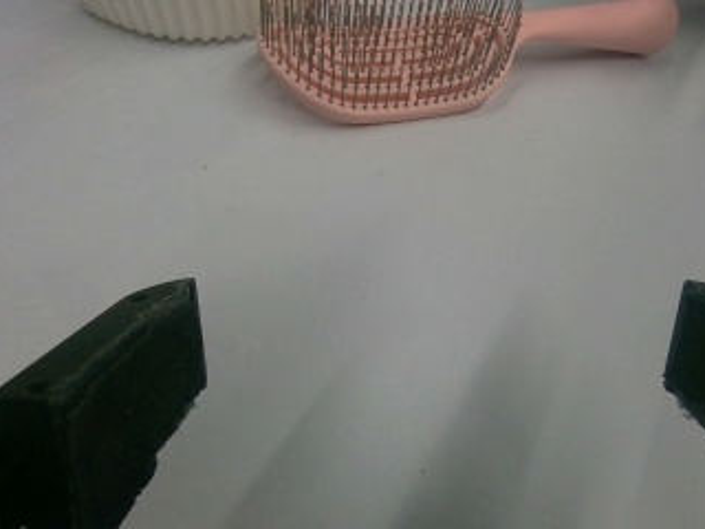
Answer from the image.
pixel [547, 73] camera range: 0.247 metres.
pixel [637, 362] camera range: 0.149 metres.
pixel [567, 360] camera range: 0.148 metres.
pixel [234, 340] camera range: 0.146 metres.
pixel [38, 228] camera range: 0.167 metres.
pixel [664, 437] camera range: 0.135 metres.
